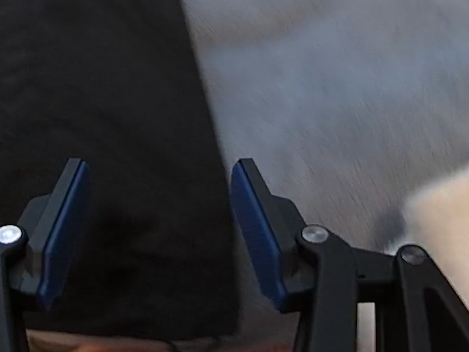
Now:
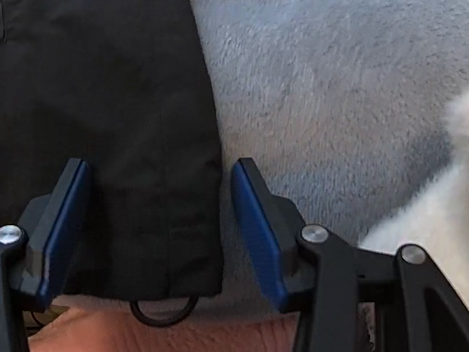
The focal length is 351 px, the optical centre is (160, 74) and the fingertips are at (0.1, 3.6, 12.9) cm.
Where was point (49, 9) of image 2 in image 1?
[82, 101]
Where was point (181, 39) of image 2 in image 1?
[201, 135]
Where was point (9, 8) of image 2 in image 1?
[42, 93]
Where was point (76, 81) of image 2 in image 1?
[112, 168]
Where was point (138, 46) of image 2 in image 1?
[166, 141]
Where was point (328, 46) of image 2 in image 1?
[316, 142]
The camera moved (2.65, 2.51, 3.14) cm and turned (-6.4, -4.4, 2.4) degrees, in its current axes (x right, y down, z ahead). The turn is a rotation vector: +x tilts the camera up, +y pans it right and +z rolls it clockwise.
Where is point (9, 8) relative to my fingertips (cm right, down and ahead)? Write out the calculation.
In image 1: (42, 93)
Lens distortion: too large to triangulate
Estimated depth ≈ 16.7 cm
Right of the camera ≈ -7.8 cm
Down from the camera ≈ -3.4 cm
From the fingertips = (right, down, depth) − fingertips = (-7.8, -3.4, 16.7) − (0.1, 3.6, 12.9) = (-7.9, -7.0, 3.8) cm
If I closed now, would that point be between the fingertips? no
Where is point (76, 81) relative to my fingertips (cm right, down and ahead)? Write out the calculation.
In image 1: (112, 168)
Lens distortion: small
Without the rotation = (112, 168) rotated by (6.4, 4.4, -2.4) degrees = (143, 128)
Disparity in x = 143 − 76 = 67 px
Pixels from centre = 143 − 160 = -17 px
Depth = (focal length × move right − pixels from centre × move ahead) ÷ disparity = (351 × 2.65 − (-17) × 3.14) ÷ 67 = (930.15 − (-53.38)) ÷ 67 = 983.53 ÷ 67 = 14.7 cm
Right of the camera = (x − centre x) × depth ÷ focal length = (76 − 160) × 14.7 ÷ 351 = -3.5 cm
Down from the camera = (y − centre y) × depth ÷ focal length = (81 − 74) × 14.7 ÷ 351 = 0.3 cm
From the fingertips = (right, down, depth) − fingertips = (-3.5, 0.3, 14.7) − (0.1, 3.6, 12.9) = (-3.6, -3.3, 1.8) cm
If I closed now, would that point be between the fingertips? no
